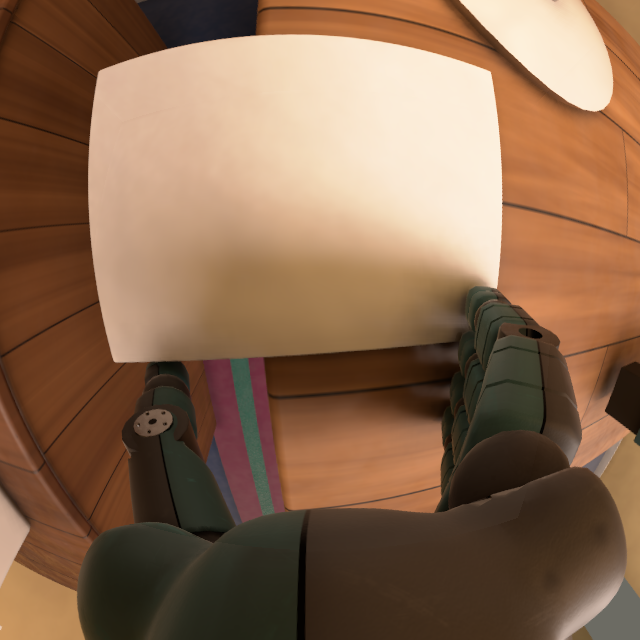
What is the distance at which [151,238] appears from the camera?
0.128m

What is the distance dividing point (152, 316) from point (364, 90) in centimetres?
16.4

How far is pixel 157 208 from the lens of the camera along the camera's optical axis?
12.4 cm

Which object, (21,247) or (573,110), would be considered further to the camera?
(21,247)

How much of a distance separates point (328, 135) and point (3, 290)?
32.6 centimetres

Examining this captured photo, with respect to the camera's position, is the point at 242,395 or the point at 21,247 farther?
the point at 242,395

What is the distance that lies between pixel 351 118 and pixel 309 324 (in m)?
0.109

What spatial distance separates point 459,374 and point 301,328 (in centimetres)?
10.5

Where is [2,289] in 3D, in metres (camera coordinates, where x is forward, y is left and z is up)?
(0.165, 0.313, 0.030)

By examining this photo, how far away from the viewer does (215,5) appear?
0.542 m

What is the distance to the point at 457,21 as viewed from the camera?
107mm

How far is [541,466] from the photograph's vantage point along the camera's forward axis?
1.42 inches

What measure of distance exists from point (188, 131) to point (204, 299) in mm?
87

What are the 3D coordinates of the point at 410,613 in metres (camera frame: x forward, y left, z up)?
(0.016, -0.008, -0.026)

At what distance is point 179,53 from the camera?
97 mm

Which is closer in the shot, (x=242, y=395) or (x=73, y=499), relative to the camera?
(x=73, y=499)

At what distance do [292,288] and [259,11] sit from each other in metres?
0.173

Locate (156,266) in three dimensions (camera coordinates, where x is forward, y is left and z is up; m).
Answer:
(0.133, 0.084, 0.027)

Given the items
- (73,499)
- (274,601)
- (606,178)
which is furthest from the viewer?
(73,499)

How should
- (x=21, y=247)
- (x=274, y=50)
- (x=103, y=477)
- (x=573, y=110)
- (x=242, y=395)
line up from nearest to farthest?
(x=274, y=50) → (x=573, y=110) → (x=21, y=247) → (x=103, y=477) → (x=242, y=395)

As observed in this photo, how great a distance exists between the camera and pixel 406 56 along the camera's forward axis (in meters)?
0.111

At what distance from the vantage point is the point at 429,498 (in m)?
0.230

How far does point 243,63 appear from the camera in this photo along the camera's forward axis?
105 mm
